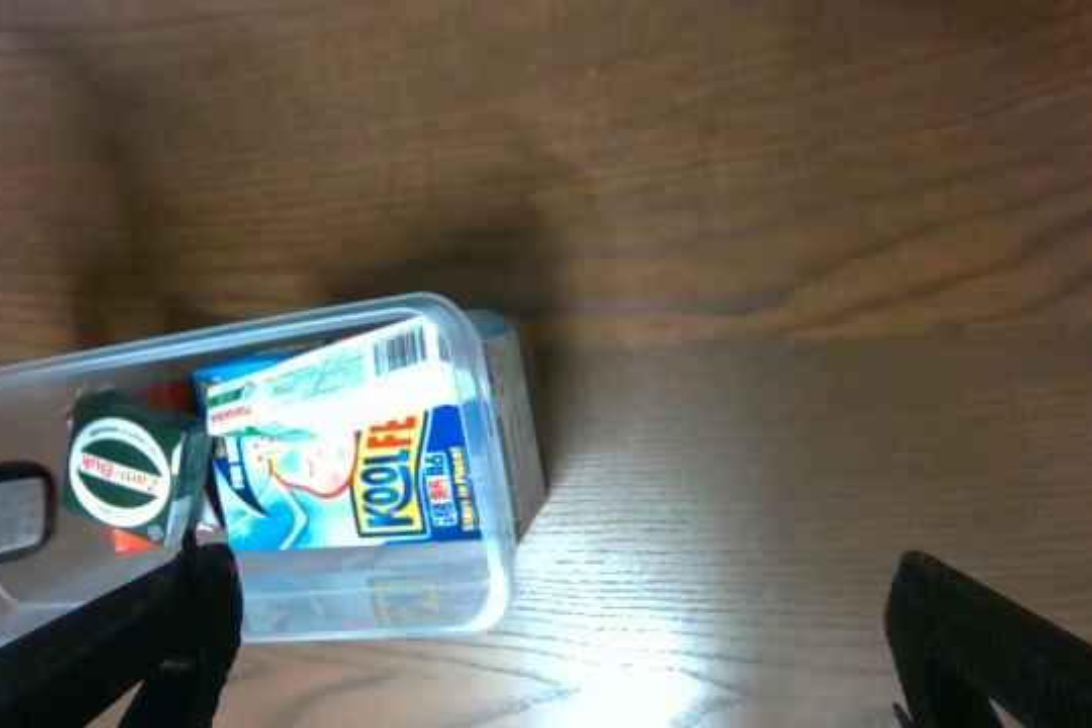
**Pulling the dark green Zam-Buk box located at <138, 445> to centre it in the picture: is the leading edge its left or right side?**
right

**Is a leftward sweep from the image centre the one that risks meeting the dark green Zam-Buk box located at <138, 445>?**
yes

